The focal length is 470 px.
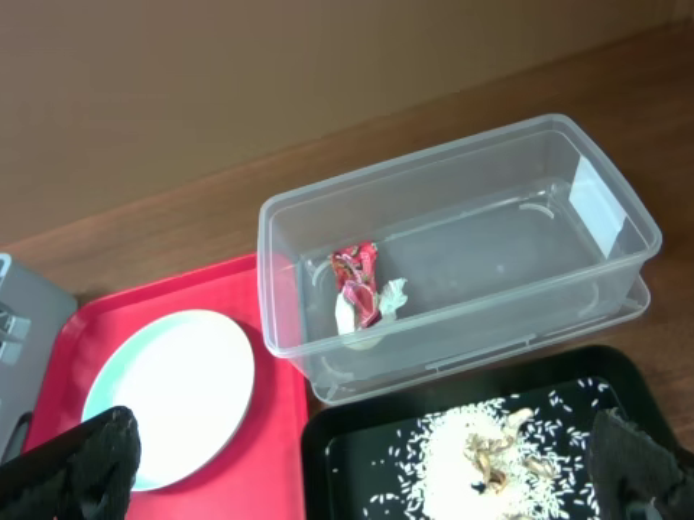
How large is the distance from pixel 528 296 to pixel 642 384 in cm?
11.0

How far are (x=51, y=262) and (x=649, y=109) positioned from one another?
2.692ft

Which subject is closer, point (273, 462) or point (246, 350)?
point (273, 462)

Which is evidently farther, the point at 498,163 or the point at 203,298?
the point at 203,298

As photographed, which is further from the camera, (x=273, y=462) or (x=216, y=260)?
(x=216, y=260)

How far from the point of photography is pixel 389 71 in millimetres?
635

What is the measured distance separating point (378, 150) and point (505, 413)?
38.5 centimetres

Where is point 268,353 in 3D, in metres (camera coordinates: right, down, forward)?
(-0.080, 0.095, 0.484)

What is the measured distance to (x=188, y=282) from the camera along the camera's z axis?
565 mm

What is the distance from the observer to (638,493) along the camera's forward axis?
77mm

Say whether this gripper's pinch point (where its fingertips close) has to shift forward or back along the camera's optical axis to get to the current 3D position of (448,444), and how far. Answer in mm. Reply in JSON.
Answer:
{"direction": "forward", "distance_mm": 287}

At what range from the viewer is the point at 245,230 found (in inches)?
24.03

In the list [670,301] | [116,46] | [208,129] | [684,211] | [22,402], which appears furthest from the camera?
[208,129]

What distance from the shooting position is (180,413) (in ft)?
1.533

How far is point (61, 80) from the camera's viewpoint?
0.565 m

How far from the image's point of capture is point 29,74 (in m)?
0.555

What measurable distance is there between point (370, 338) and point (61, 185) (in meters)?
0.550

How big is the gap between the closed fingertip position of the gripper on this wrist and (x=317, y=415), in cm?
31.4

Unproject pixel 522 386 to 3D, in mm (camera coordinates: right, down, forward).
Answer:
(148, 107, 390)

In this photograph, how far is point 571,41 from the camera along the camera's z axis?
64.8cm

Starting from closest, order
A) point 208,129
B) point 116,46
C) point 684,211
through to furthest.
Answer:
point 684,211 < point 116,46 < point 208,129

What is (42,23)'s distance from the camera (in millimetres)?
518

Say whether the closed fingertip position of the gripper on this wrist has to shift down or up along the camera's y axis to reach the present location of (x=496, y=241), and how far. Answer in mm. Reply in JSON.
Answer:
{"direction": "up", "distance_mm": 54}

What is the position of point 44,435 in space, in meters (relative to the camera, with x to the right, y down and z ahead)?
(-0.311, 0.180, 0.489)

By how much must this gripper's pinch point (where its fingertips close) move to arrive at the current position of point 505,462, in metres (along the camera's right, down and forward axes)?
(0.121, 0.124, 0.267)

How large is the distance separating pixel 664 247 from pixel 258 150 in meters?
0.525

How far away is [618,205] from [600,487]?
0.357 metres
